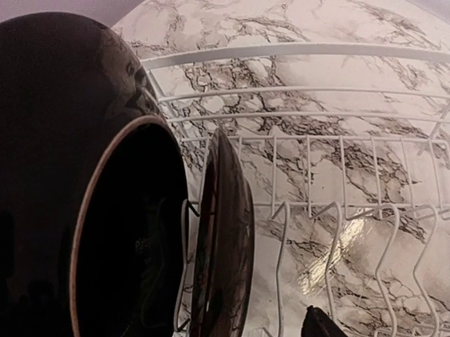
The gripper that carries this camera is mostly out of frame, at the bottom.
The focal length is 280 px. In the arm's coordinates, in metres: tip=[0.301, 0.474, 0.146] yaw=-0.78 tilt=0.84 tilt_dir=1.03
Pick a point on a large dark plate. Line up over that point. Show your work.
Large dark plate: pixel (224, 259)
Going straight down, the gripper lands at: (219, 328)
Error right in the image ≈ 0.004 m
Error up in the image ≈ 0.025 m
Image right, in the arm's axes = (cos(yaw), sin(yaw)) = (cos(-0.78), sin(-0.78)) = (0.711, -0.703)
Image up, in the arm's axes = (-sin(yaw), cos(yaw)) = (0.703, 0.711)
Move = error right · image right + error up · image up = 0.004 · (0.711, -0.703) + 0.025 · (0.703, 0.711) = (0.020, 0.015) m
Goal = tip + move = (0.301, 0.474) + (0.020, 0.015) = (0.321, 0.489) m
Distance to move = √(0.020² + 0.015²) = 0.025 m
Lined up already (within 0.02 m)? 0.025 ≥ 0.02, so no
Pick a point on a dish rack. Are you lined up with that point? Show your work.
Dish rack: pixel (449, 207)
Going straight down, the gripper lands at: (219, 328)
Error right in the image ≈ 0.191 m
Error up in the image ≈ 0.065 m
Image right, in the arm's axes = (cos(yaw), sin(yaw)) = (cos(-0.78), sin(-0.78)) = (0.711, -0.703)
Image up, in the arm's axes = (-sin(yaw), cos(yaw)) = (0.703, 0.711)
Move = error right · image right + error up · image up = 0.191 · (0.711, -0.703) + 0.065 · (0.703, 0.711) = (0.181, -0.088) m
Goal = tip + move = (0.301, 0.474) + (0.181, -0.088) = (0.482, 0.386) m
Distance to move = √(0.181² + (-0.088)²) = 0.201 m
Lined up (within 0.02 m)? 0.201 ≥ 0.02, so no
